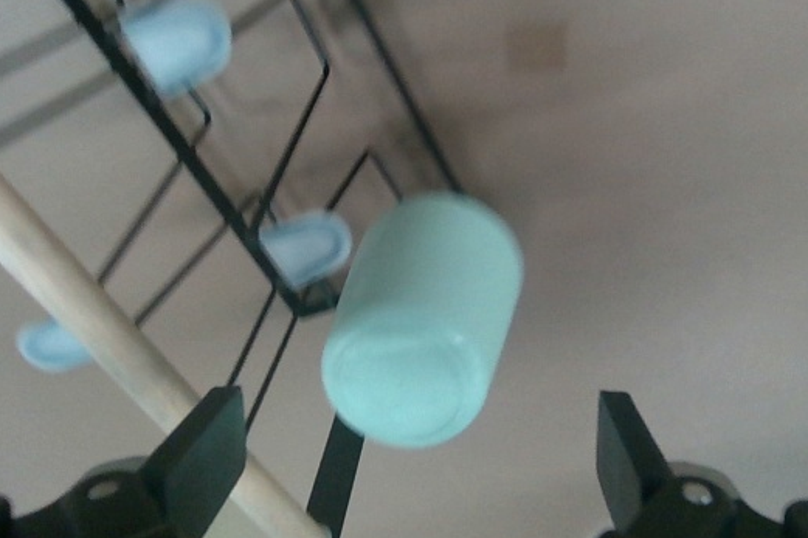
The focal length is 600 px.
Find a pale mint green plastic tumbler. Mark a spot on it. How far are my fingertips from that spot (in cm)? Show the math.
Where the fingertips would meet: pixel (426, 403), depth ≈ 16.4 cm
Pale mint green plastic tumbler: pixel (433, 287), depth ≈ 22.0 cm
Ahead = object depth − fingertip depth = 22.0 − 16.4 = 5.6 cm
Right of the fingertips ≈ -0.1 cm
Down from the fingertips ≈ -2.2 cm
Distance = √(ahead² + right² + down²) = √(5.6² + (-0.1)² + (-2.2)²) = 6.0 cm
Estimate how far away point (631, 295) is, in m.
0.367
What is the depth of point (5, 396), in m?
0.442
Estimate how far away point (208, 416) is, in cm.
13.2
